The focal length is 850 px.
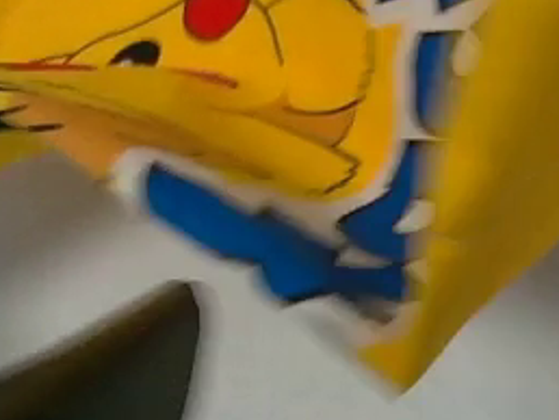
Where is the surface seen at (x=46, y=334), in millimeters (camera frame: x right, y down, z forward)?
(-125, 68, 493)

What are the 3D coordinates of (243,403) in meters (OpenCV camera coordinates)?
(-0.015, 0.089, 0.398)

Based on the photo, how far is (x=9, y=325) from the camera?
51.5 cm

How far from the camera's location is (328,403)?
0.367 meters

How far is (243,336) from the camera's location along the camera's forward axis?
1.309 ft

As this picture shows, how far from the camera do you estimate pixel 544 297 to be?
0.991ft

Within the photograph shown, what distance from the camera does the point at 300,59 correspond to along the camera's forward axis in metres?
0.342

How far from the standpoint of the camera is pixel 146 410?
0.142m

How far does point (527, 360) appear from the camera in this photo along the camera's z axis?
1.006ft

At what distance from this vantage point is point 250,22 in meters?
0.365

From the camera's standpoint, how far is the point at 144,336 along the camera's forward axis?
13.8 centimetres

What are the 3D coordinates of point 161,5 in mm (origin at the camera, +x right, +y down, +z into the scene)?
(-53, -95, 408)
